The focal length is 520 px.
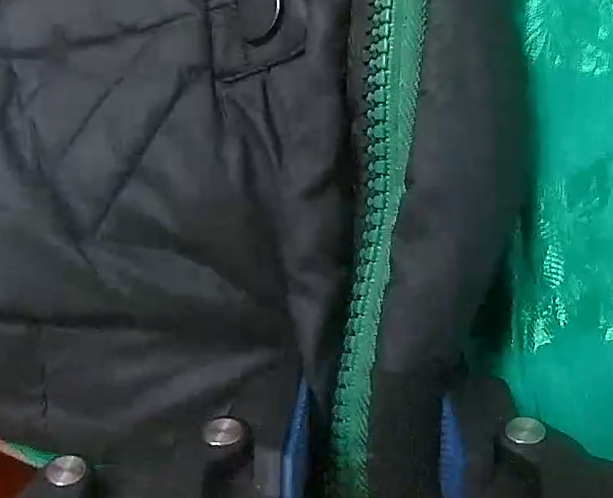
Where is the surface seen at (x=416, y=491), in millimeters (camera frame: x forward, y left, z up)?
(94, -20, -49)

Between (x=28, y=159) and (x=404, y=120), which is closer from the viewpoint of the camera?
(x=404, y=120)

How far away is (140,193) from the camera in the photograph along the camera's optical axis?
121 mm

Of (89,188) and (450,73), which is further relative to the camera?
(89,188)

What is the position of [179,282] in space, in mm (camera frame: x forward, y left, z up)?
(118, 29, -8)

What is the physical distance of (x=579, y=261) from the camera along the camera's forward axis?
0.360ft

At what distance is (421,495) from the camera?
9.5cm

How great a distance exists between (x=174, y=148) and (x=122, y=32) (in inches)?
1.80

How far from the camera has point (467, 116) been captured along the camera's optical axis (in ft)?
0.296

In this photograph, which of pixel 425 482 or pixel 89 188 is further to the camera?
pixel 89 188

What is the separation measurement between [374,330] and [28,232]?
95mm

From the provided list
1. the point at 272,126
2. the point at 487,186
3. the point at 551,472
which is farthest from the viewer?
the point at 272,126

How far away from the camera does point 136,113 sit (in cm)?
12.5

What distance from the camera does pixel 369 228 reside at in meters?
0.093

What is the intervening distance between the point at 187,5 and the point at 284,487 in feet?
0.395

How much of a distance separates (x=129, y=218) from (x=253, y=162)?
1.35 inches

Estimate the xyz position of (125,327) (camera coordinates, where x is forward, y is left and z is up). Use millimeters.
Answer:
(125, 45, -20)

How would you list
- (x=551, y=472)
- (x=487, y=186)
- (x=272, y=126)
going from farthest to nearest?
(x=272, y=126) → (x=487, y=186) → (x=551, y=472)

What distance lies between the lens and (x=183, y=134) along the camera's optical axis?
120mm

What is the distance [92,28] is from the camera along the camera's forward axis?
0.452 feet

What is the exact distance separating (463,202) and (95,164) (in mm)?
90

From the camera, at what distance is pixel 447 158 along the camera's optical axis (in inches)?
3.51
